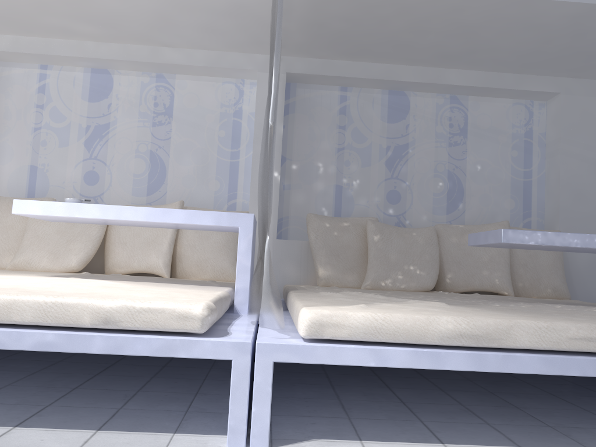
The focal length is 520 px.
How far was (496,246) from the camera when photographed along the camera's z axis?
268 centimetres

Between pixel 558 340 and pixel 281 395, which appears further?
pixel 281 395

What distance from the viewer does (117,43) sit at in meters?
3.59

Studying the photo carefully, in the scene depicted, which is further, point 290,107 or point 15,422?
point 290,107

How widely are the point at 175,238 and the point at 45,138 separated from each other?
130cm

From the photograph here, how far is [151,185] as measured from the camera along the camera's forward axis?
3.73 meters

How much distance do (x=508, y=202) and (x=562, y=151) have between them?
1.68ft

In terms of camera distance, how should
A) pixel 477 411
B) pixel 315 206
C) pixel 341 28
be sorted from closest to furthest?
1. pixel 477 411
2. pixel 341 28
3. pixel 315 206

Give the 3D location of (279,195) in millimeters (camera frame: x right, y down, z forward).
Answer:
(-134, -207, 3777)

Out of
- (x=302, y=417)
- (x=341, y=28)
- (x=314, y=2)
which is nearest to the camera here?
(x=302, y=417)

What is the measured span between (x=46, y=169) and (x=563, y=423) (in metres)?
3.50

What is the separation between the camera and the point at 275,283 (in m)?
1.61

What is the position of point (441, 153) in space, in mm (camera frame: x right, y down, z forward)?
(1075, -521, 3867)

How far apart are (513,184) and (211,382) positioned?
2.76 m

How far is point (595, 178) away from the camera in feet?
12.2

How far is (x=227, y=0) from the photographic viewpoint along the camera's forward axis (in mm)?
2927

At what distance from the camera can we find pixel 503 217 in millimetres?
3853

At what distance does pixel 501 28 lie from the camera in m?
3.08

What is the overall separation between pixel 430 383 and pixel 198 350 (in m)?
1.42

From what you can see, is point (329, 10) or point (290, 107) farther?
point (290, 107)

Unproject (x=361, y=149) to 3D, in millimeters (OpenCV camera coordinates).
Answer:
(469, -547, 3837)

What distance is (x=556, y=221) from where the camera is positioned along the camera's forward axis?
12.2ft

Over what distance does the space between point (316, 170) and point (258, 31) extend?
105 centimetres
